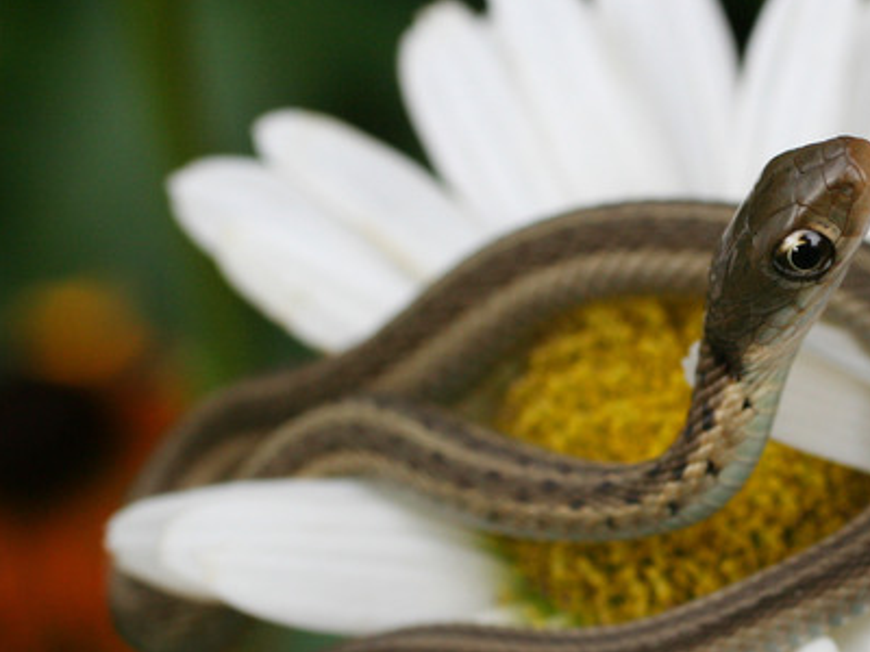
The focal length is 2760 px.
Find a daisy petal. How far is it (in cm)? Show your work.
Pixel: (329, 555)
Edge pixels: (168, 533), (499, 581)
Size in pixels = sqrt((499 - 168)^2 + (581 - 533)^2) = 334 px
True size: about 2.1 cm
Depth = focal length * true size / size in pixels = 2760 * 2.1 / 334 = 17.4 cm
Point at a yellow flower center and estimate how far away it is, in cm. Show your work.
Pixel: (634, 420)
Edge pixels: (538, 337), (751, 572)
Size in pixels = sqrt((751 - 538)^2 + (572 - 337)^2) = 317 px
True size: about 2.0 cm
Depth = focal length * true size / size in pixels = 2760 * 2.0 / 317 = 17.4 cm
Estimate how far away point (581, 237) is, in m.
0.18
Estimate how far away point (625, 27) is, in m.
0.19
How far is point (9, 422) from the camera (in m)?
0.24
